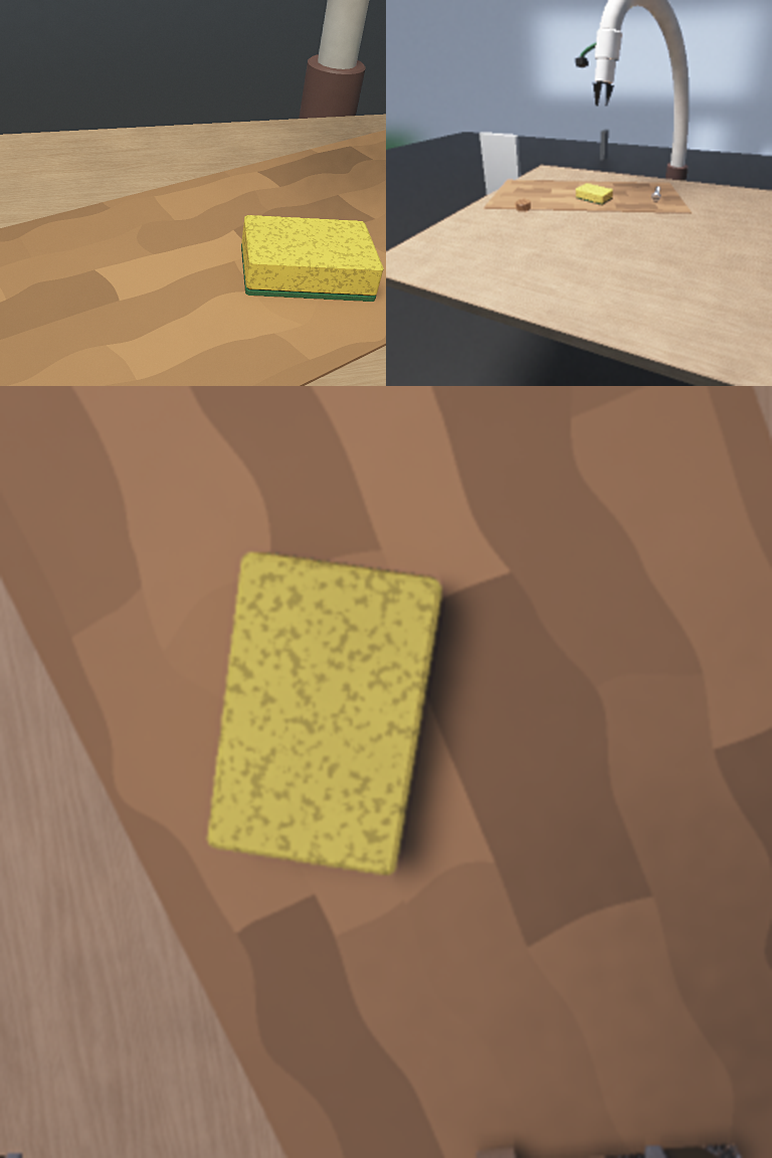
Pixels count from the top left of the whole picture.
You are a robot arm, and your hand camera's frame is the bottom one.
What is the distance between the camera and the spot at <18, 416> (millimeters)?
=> approx. 396 millimeters
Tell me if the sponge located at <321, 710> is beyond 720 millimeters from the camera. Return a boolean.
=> false
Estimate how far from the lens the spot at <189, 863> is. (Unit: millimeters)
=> approx. 431 millimeters
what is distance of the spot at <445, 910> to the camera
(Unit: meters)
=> approx. 0.433 meters
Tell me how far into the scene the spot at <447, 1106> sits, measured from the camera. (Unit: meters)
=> approx. 0.451 meters
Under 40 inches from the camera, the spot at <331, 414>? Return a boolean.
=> true
